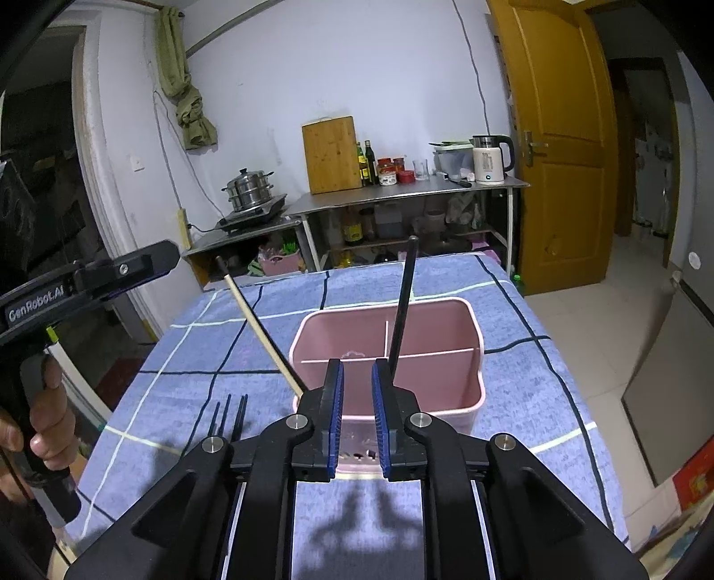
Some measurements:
Query: The spot at pixel 438,242 — depth?
Result: Estimated at 1.39 m.
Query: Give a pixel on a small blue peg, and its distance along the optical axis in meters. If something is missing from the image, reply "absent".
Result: absent
Query: How much further from the lens than the blue plaid cloth at 535,365 is the spot at pixel 539,167? If something is missing from the image, reply "absent".
Result: My estimate is 0.77 m.
